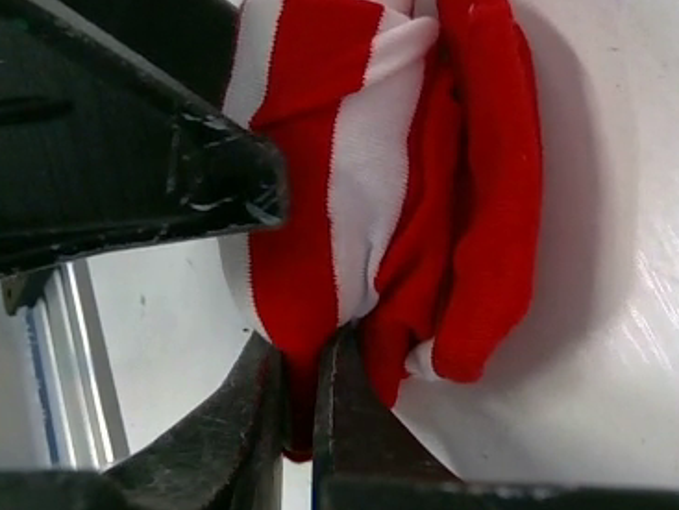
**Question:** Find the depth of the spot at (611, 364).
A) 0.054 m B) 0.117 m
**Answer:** B)

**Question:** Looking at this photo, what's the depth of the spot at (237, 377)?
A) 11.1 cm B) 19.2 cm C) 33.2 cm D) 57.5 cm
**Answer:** A)

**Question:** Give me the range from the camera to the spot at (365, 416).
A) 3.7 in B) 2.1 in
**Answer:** A)

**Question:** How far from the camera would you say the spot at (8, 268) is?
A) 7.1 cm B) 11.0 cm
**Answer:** B)

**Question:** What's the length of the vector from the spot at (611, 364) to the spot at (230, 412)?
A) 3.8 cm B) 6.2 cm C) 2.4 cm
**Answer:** B)

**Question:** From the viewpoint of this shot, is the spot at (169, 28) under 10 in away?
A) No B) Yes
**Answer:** B)

